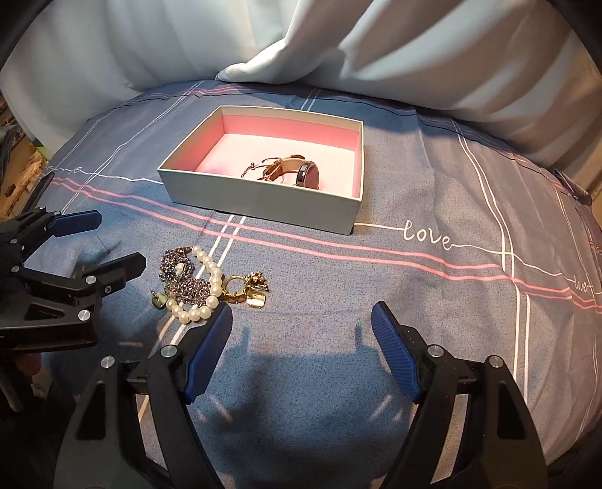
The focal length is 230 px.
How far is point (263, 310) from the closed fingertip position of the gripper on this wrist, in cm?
5.2

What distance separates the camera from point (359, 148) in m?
0.25

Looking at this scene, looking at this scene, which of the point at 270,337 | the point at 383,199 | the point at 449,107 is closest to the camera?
the point at 270,337

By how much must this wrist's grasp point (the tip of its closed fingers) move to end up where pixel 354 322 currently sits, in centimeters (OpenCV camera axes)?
(3.9, 2.3, 3.4)

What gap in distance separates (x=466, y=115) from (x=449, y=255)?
0.37 metres

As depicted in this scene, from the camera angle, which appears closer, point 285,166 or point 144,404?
point 144,404

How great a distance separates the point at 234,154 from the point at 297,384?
26.9 cm

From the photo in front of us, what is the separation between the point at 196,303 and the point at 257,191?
0.11m

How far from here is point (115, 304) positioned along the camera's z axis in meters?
0.15

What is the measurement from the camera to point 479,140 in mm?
336

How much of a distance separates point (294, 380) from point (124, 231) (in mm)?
226

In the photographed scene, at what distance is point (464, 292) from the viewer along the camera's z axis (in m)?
0.17

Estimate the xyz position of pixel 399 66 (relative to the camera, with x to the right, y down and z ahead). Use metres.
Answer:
(0.158, -0.284, 0.266)

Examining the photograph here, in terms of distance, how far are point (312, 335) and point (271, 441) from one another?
84 mm

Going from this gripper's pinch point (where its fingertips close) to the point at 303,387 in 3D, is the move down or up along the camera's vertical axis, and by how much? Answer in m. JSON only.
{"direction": "down", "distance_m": 0.060}

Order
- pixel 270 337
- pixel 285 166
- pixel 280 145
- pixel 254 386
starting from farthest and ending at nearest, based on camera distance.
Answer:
pixel 280 145, pixel 285 166, pixel 270 337, pixel 254 386

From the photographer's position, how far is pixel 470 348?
0.14m

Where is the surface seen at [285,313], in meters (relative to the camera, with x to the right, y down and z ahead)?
(-0.012, 0.053, 0.168)

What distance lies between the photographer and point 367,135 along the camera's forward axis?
311 mm

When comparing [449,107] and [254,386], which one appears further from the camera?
[449,107]

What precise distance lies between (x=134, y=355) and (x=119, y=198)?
20.8 cm

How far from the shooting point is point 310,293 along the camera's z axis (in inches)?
7.06

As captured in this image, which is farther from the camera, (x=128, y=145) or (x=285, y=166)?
(x=128, y=145)

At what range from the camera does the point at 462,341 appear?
0.15 metres

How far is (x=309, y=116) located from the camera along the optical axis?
0.873 feet

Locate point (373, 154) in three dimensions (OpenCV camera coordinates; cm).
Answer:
(9.8, -11.9, 28.6)

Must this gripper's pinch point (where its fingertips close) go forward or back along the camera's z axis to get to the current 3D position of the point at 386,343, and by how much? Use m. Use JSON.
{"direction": "back", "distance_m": 0.036}
